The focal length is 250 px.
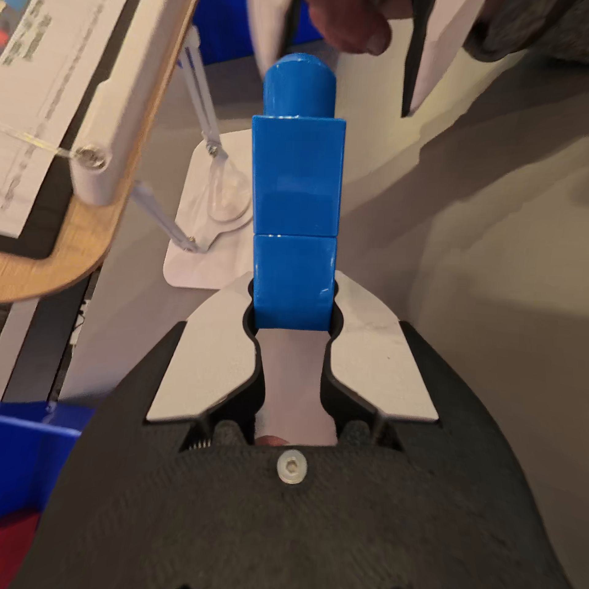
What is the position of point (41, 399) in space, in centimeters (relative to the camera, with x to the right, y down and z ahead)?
(-34.0, 14.1, 33.2)

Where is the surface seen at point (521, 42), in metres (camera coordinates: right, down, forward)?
(0.184, -0.204, 0.200)

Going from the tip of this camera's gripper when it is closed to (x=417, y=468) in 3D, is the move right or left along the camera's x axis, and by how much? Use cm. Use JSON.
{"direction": "right", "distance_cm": 2.4}

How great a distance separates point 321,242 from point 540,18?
269mm

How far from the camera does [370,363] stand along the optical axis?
7.5 centimetres

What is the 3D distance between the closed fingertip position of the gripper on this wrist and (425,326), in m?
0.14

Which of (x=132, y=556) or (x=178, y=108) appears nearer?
(x=132, y=556)

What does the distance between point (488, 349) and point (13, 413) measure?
41.4 centimetres

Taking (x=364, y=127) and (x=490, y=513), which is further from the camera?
(x=364, y=127)

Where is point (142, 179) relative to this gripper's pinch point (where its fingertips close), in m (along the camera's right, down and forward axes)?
(-0.237, -0.169, 0.242)

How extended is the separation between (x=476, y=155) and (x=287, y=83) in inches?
9.79

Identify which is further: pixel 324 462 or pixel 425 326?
pixel 425 326

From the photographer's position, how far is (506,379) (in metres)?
0.19

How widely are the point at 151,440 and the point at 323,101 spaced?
0.11 metres

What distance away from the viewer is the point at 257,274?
9.6 cm

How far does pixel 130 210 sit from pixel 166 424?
16.30 inches

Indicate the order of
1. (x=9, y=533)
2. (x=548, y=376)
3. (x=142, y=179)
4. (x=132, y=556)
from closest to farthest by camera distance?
(x=132, y=556)
(x=548, y=376)
(x=9, y=533)
(x=142, y=179)

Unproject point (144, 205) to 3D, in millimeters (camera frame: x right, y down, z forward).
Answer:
(-119, -70, 196)

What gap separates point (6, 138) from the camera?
0.389 feet

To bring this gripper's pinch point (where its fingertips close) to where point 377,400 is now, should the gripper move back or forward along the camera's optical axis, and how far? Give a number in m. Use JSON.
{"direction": "back", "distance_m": 0.078}

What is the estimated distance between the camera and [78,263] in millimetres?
128

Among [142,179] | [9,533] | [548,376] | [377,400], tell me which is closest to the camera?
[377,400]

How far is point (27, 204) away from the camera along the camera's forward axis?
0.392ft

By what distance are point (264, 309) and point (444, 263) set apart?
198mm

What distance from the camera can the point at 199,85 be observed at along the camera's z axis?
24.5cm

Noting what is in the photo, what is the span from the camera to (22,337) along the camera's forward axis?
377mm

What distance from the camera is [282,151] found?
0.275 feet
